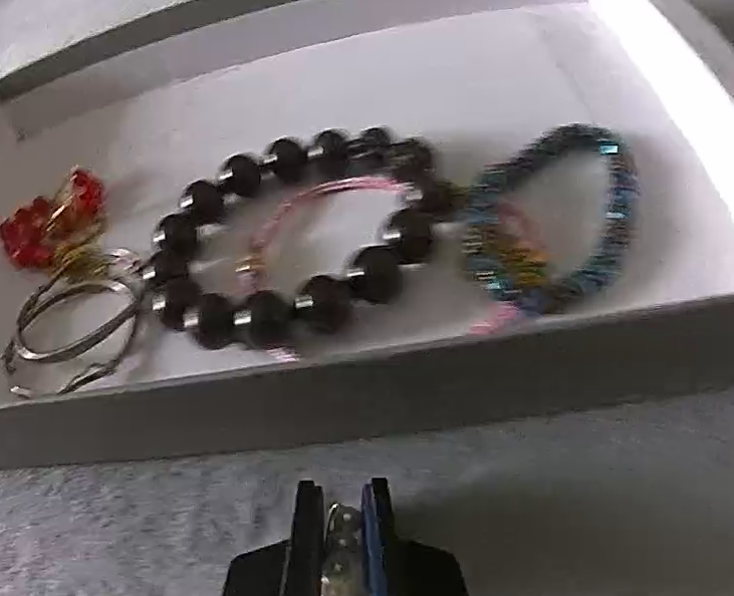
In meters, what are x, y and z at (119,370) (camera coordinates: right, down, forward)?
(-0.070, 0.020, 0.164)

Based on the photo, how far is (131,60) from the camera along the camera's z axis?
25.3 cm

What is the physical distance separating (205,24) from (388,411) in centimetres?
20.0

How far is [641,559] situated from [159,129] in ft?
0.755

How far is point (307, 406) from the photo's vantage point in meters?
0.122

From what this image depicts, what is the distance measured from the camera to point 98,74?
25.6cm

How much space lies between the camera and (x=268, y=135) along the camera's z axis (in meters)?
0.219

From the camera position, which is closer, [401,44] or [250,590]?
[250,590]

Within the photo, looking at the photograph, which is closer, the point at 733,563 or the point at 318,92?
the point at 733,563

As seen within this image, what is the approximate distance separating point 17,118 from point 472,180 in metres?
0.229

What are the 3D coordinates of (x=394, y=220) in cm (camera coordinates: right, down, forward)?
(0.7, -2.1, 16.2)

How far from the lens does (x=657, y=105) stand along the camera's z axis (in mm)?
188

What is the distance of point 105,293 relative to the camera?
0.610 feet

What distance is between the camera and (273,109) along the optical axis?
22.9 centimetres

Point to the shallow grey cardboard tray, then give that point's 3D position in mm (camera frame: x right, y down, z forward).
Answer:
(343, 416), at (-5, 25, 126)

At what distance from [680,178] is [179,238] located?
0.152 m

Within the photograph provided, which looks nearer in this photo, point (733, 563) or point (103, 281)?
point (733, 563)

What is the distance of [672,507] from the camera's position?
0.371ft
